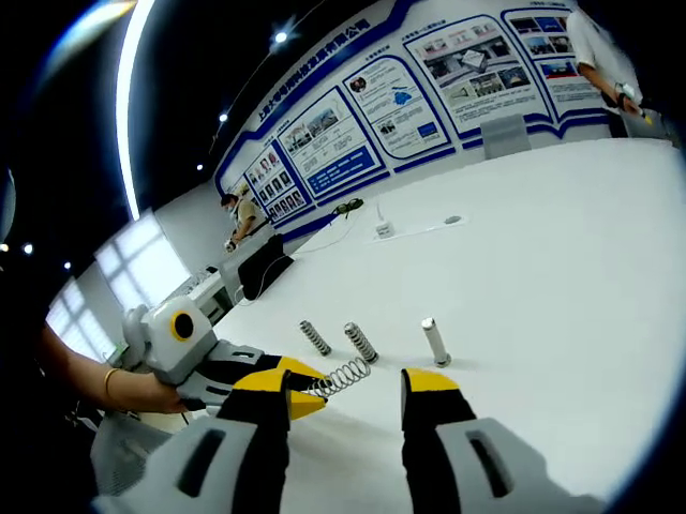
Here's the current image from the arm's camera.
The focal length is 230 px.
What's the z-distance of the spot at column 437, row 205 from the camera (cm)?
Estimated at 58.0 centimeters.

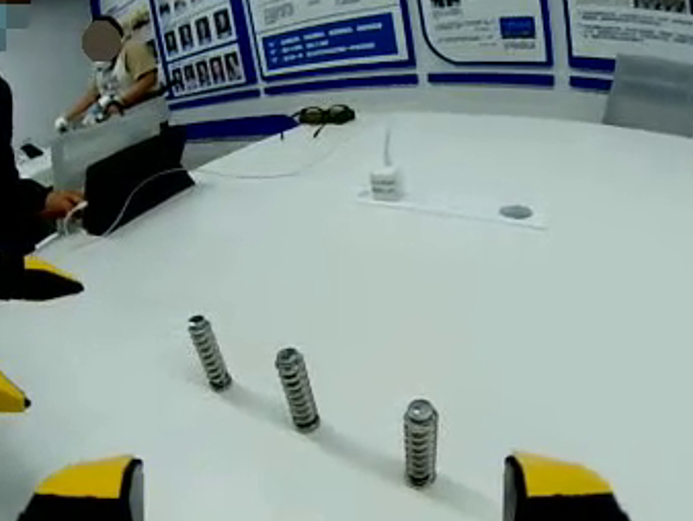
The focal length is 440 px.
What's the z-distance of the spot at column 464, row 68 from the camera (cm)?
Estimated at 205.1 centimeters.

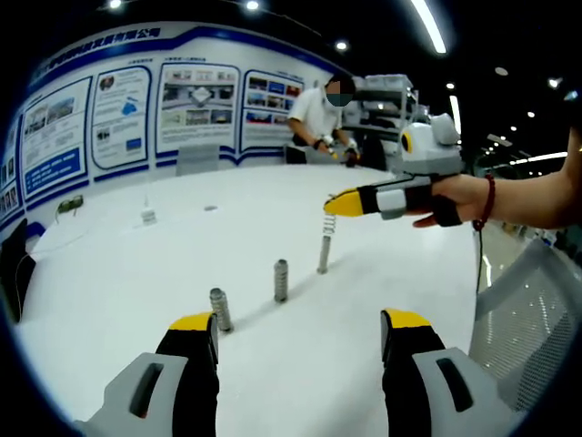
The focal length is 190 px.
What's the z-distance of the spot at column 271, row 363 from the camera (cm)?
Estimated at 14.5 centimeters.

